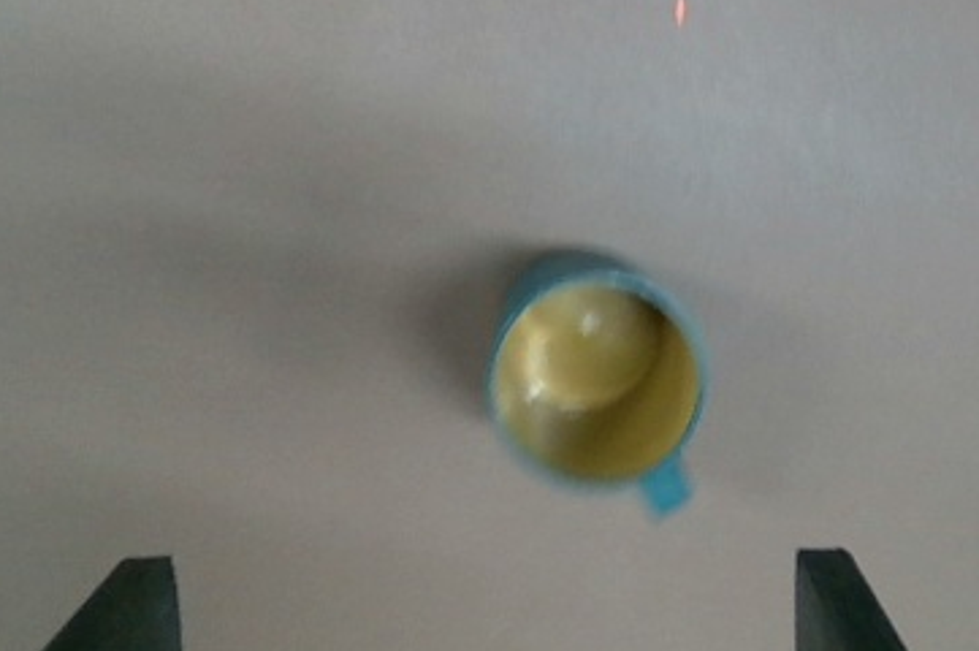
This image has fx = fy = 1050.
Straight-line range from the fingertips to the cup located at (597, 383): 31.8 centimetres.
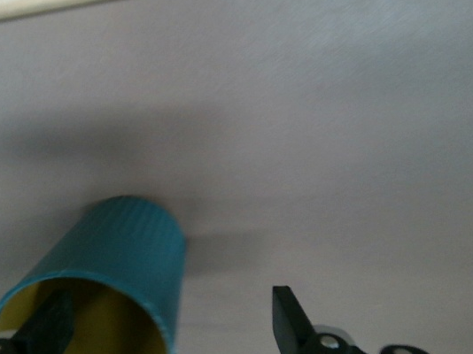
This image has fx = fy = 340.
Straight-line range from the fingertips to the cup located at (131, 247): 3.0 centimetres.
